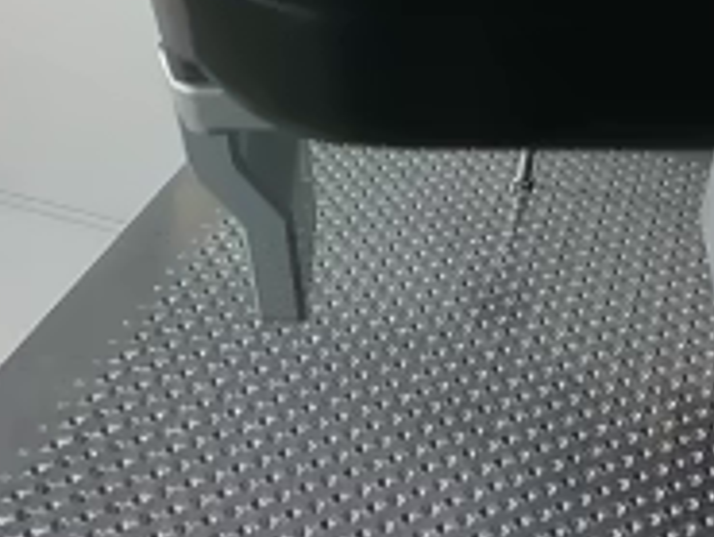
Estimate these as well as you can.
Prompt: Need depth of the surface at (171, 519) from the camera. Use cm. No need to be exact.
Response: Estimated at 63 centimetres.

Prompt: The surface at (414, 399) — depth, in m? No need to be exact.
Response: Roughly 0.72 metres.

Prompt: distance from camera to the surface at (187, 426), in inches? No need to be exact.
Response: That's 27 inches.

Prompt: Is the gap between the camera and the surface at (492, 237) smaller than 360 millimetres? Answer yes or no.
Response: no

